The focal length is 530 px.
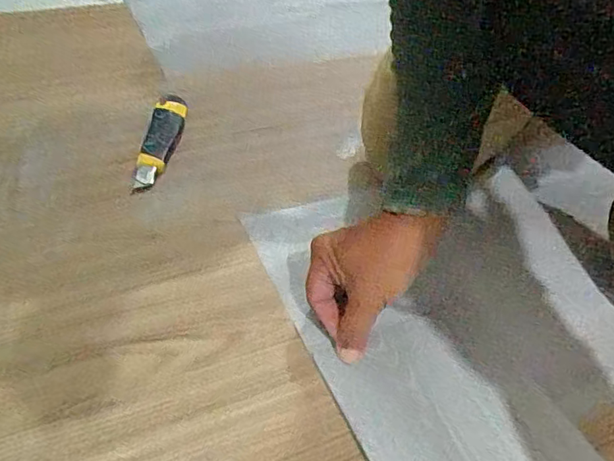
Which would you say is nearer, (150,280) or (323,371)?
(323,371)

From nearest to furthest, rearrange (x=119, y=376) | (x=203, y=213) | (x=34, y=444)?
(x=34, y=444), (x=119, y=376), (x=203, y=213)

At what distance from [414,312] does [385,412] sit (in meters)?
0.101

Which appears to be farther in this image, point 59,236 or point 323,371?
point 59,236

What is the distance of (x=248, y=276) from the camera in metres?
0.478

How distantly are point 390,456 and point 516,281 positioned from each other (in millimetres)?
219

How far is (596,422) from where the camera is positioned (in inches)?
15.57

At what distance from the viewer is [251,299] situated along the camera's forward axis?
0.459m

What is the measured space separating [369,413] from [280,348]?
0.088 m

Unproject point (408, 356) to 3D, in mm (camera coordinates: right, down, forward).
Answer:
(80, 100, 419)

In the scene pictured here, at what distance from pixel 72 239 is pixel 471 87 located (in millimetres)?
369

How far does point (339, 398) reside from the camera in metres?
0.393

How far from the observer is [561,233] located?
55.0 cm

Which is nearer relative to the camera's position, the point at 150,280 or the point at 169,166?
the point at 150,280

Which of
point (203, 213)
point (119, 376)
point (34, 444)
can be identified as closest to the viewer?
point (34, 444)

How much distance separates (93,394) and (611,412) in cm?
38.8

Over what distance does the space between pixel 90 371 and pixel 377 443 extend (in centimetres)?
21.7

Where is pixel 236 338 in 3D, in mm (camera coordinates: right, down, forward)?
(-57, 88, 430)

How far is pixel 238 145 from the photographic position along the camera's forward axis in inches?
25.33

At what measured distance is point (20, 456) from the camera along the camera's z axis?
0.353m

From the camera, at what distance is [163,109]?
626 mm

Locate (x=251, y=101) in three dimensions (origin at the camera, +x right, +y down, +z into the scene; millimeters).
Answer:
(-74, -174, 712)

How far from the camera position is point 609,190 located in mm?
609
